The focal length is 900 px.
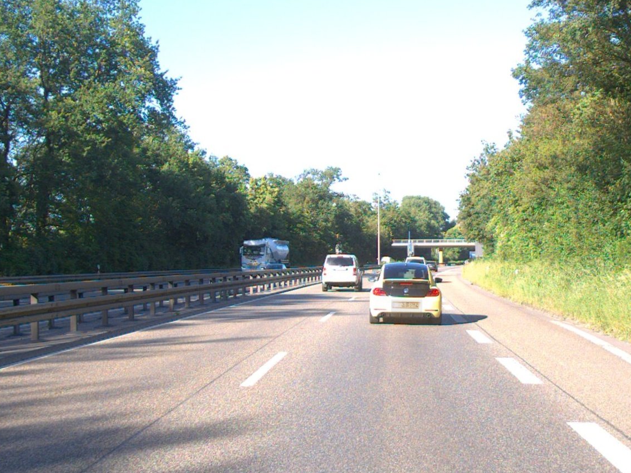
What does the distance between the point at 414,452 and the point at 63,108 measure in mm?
55080

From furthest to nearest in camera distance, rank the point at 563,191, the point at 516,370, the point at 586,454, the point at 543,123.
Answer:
the point at 543,123 → the point at 563,191 → the point at 516,370 → the point at 586,454

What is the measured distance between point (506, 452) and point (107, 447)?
3215 millimetres

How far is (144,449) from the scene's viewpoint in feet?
24.2

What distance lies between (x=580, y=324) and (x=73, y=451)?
56.5 feet

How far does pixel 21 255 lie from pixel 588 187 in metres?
34.9

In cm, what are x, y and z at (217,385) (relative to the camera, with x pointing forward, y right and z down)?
(1092, -118, 172)

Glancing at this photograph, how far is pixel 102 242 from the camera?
69.8m

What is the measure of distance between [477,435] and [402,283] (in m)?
13.0

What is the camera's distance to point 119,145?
68186mm

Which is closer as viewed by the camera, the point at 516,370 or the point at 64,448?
the point at 64,448

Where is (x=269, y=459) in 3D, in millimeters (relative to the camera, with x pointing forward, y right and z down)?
(6975, -355, 1649)

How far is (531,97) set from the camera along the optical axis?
3358 centimetres

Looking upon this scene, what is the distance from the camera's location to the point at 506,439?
7627 mm

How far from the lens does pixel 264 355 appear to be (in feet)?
47.0

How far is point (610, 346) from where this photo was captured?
15944mm

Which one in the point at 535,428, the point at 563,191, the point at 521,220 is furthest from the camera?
the point at 521,220

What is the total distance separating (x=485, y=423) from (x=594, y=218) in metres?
31.2

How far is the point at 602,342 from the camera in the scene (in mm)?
16805

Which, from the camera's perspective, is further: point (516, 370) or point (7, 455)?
point (516, 370)

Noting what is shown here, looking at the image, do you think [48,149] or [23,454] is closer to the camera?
[23,454]

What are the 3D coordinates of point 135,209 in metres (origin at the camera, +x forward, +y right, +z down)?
(78.25, -15.21, -2.15)

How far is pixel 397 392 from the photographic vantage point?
10.3 meters
